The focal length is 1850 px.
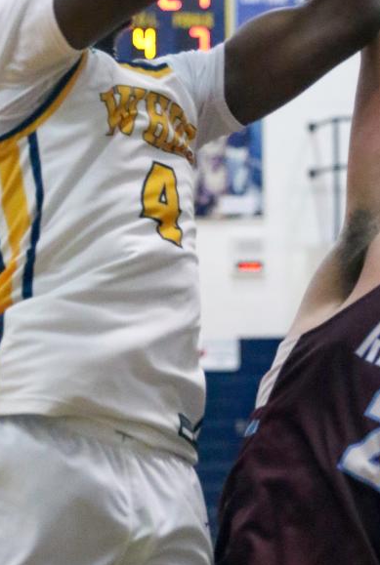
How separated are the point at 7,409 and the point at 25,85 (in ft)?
1.52

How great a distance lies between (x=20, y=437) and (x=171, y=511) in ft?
0.77

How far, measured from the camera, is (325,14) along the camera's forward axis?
113 inches

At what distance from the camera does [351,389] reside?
8.79 feet

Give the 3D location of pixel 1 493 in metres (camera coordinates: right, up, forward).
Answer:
(-0.26, -0.29, 2.53)

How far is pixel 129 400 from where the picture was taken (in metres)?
2.57

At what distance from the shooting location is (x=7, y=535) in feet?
8.25

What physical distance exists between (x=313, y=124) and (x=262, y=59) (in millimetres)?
10410

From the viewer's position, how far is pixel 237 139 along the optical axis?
1319 cm

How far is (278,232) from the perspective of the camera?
13318mm

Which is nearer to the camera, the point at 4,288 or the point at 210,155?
the point at 4,288

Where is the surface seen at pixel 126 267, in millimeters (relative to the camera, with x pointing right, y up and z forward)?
(-89, 20, 2603)

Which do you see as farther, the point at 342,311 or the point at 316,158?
the point at 316,158

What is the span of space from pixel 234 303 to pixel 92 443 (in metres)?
10.7

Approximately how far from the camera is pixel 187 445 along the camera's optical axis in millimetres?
2678

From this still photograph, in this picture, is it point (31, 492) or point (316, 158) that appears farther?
point (316, 158)

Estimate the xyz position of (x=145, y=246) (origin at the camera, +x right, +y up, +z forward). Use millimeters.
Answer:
(-63, 51, 2630)

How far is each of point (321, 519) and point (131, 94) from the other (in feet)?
2.23

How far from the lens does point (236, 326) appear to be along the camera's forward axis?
13.3 meters

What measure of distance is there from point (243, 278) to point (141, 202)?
10.6 metres

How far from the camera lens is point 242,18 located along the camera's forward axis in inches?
526
